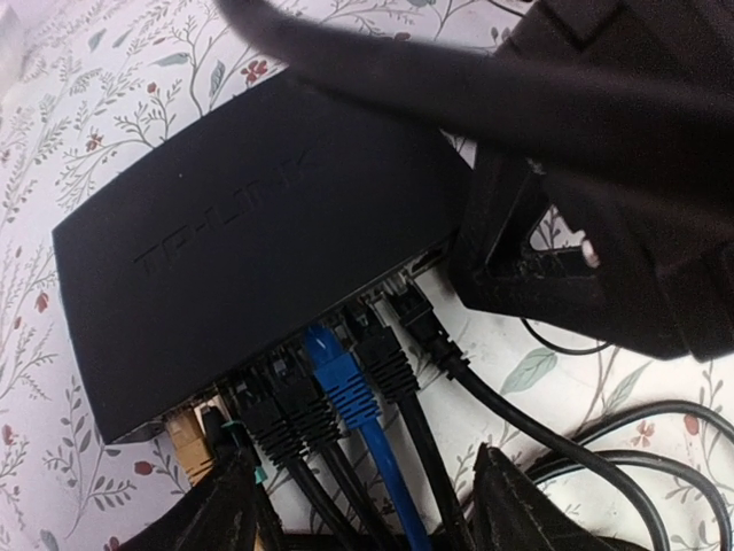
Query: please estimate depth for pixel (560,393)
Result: That's 121 millimetres.
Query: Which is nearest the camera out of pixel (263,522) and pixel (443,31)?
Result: It looks like pixel (263,522) is nearer.
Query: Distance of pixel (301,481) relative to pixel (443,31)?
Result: About 216 millimetres, straight-line.
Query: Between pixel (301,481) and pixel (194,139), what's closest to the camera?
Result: Pixel (301,481) is nearer.
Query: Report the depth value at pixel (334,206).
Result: I'd say 124 millimetres.
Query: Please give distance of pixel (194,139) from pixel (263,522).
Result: That's roughly 142 millimetres.
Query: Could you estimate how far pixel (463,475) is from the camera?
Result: The camera is 117 millimetres from pixel (463,475).
